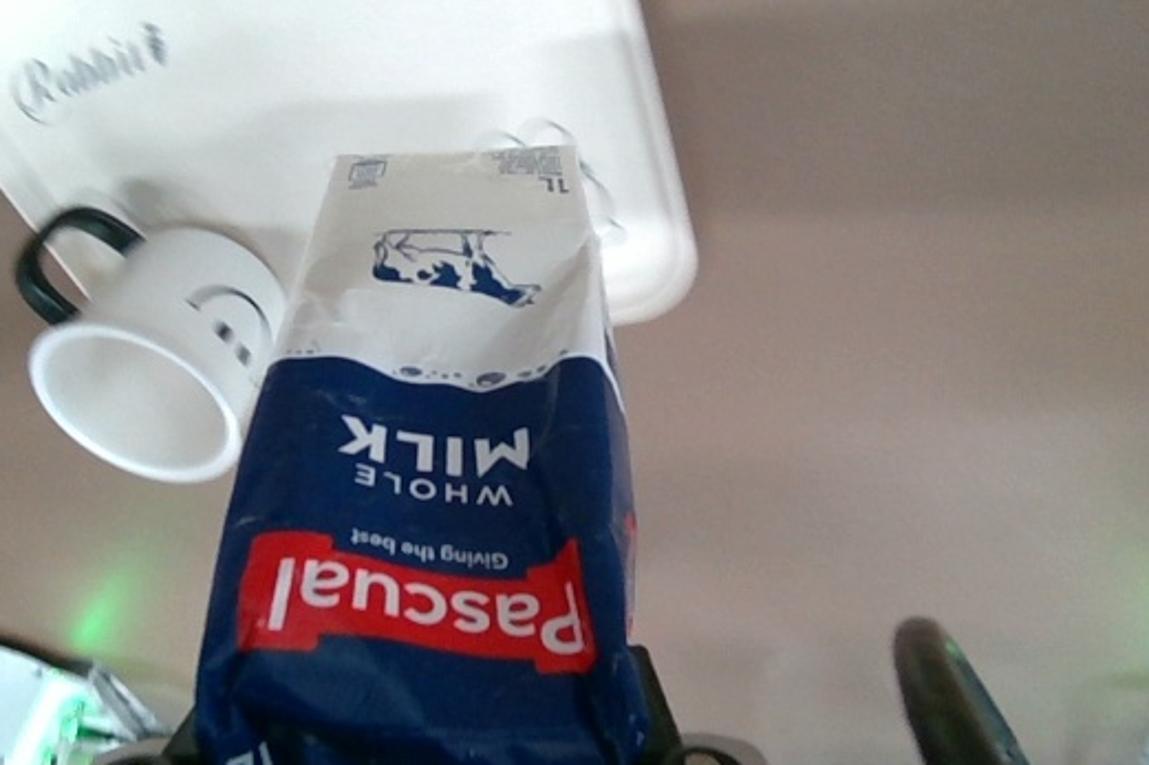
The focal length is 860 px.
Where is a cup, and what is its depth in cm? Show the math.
Pixel: (148, 371)
Endpoints: (97, 454), (169, 227)
Size in pixels = √((169 − 97)² + (454 − 227)²) = 238 px
Actual size ≈ 11.2 cm
Distance = focal length × actual size ÷ size in pixels = 860 × 11.2 ÷ 238 = 40.5 cm
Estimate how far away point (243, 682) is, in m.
0.12
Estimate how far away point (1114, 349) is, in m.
0.38
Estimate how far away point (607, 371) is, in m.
0.17
